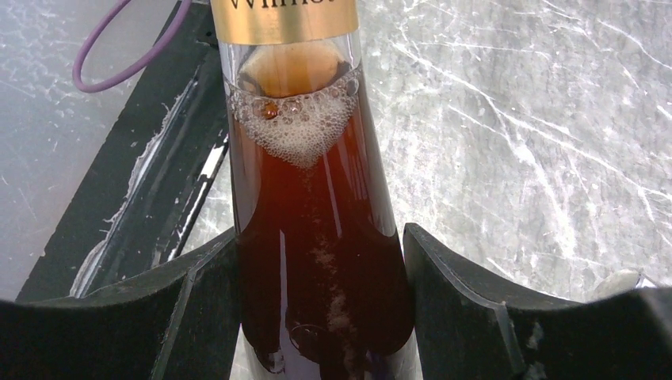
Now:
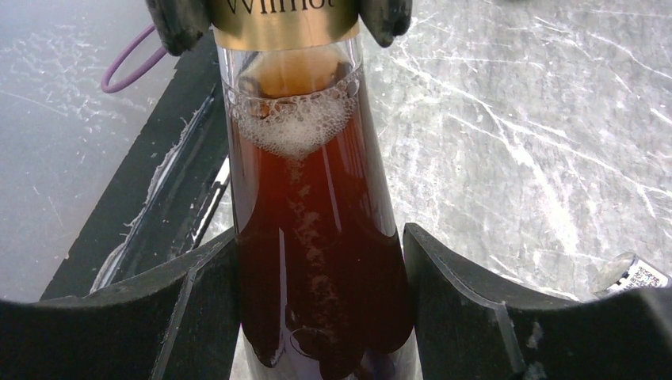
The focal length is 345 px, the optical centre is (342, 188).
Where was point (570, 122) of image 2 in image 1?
[574, 118]
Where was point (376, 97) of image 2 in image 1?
[372, 85]
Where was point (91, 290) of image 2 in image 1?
[72, 290]
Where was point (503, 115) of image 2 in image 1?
[506, 108]
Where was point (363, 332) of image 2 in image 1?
moved
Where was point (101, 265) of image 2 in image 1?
[80, 263]
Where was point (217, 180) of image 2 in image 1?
[203, 172]
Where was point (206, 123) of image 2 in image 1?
[190, 110]
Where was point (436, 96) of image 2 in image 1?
[436, 86]
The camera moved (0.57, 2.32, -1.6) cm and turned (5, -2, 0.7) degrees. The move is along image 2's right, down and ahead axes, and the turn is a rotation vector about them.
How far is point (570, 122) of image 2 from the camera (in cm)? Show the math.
In image 1: (574, 118)
Lens distortion: small
Without the rotation = (574, 118) rotated by (-5, 2, -0.7) degrees = (588, 145)
Disparity in y = 145 − 122 = 23 px
Pixels from centre = 145 − 188 = -43 px
Depth = (focal length × move down − pixels from centre × move ahead) ÷ disparity = (345 × 2.32 − (-43) × (-1.6)) ÷ 23 = (800.4 − 68.8) ÷ 23 = 731.6 ÷ 23 = 31.8 cm
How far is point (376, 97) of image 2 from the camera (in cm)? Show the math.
In image 1: (372, 85)
Lens distortion: small
Without the rotation = (372, 85) rotated by (-5, 2, -0.7) degrees = (382, 116)
Disparity in y = 116 − 97 = 19 px
Pixels from centre = 116 − 188 = -72 px
Depth = (focal length × move down − pixels from centre × move ahead) ÷ disparity = (345 × 2.32 − (-72) × (-1.6)) ÷ 19 = (800.4 − 115.2) ÷ 19 = 685.2 ÷ 19 = 36.1 cm
